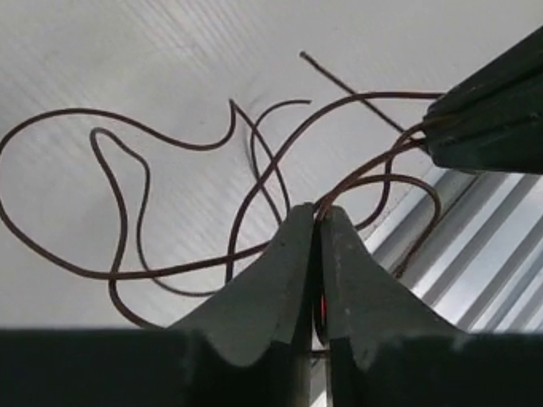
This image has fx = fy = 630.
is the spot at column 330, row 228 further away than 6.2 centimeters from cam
yes
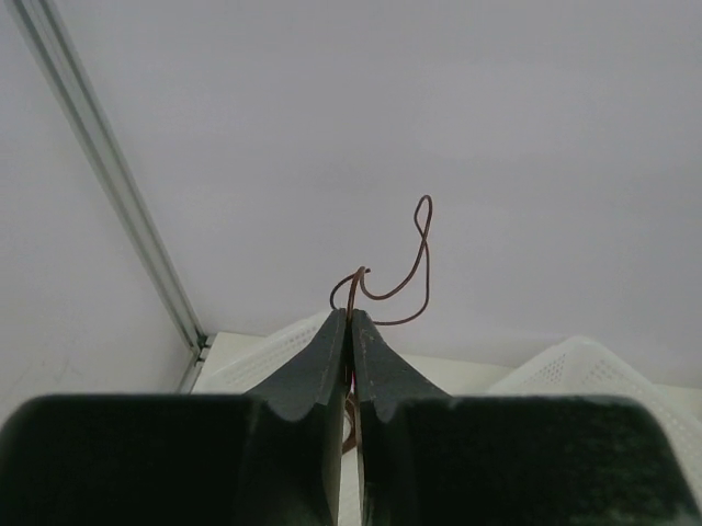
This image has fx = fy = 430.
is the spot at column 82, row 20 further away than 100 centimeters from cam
no
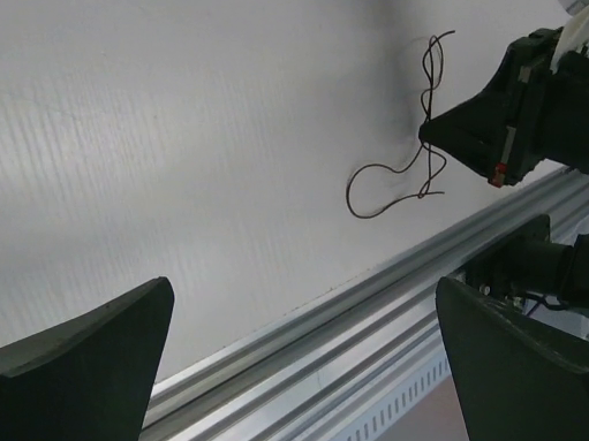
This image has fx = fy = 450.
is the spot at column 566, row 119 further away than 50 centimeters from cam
no
